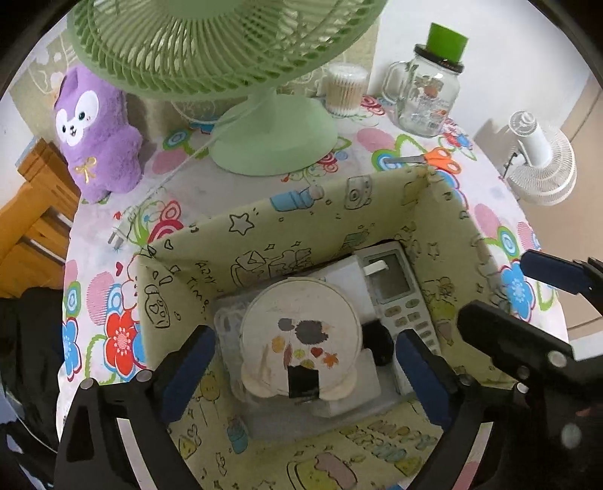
The spot at pixel (386, 128) and the spot at pixel (179, 363) differ in depth, and the closer of them is the spot at pixel (179, 363).
Relative to the camera, the spot at pixel (455, 279) sits at a depth of 0.133 meters.
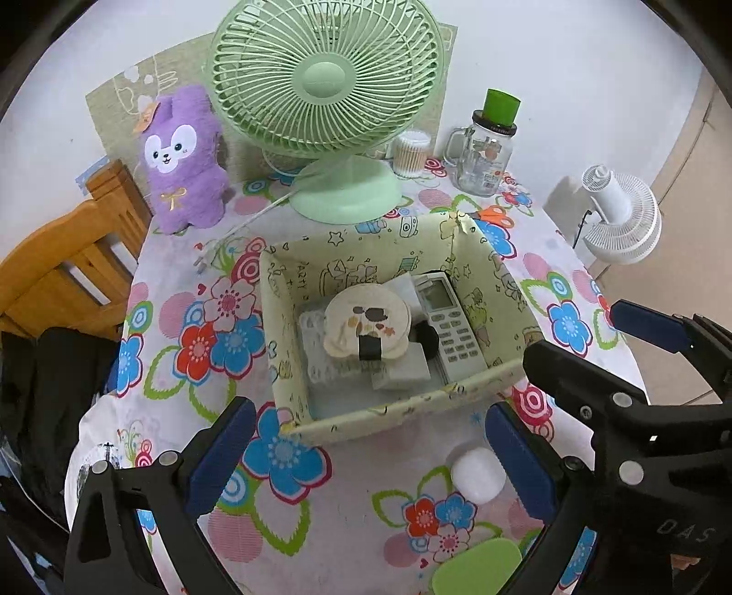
The spot at pixel (437, 285) and the spot at pixel (266, 504) differ in depth, and the closer of them is the spot at pixel (266, 504).
Relative to the camera, the spot at pixel (470, 373) sits at a depth of 0.246 meters.
